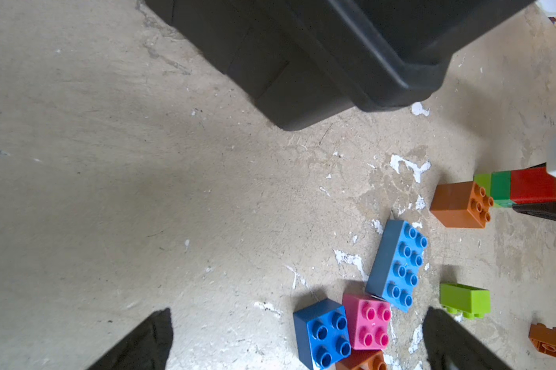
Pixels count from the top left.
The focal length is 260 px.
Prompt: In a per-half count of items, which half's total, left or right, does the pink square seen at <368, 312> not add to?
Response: left

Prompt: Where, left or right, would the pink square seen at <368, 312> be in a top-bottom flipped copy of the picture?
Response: right

